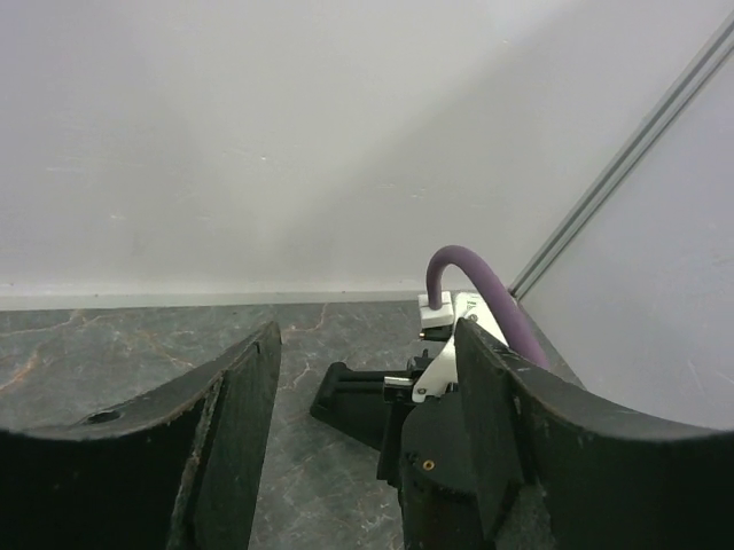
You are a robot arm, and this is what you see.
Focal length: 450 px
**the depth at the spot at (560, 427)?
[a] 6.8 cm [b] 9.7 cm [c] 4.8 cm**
a

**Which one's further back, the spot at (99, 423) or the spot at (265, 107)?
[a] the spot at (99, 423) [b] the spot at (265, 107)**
b

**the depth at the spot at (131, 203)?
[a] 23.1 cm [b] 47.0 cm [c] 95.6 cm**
b

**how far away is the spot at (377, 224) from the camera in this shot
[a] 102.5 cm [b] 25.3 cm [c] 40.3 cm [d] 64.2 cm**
d

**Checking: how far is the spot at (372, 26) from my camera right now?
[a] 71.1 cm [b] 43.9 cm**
b

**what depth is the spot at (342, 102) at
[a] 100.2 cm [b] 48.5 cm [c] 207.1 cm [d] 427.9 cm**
b

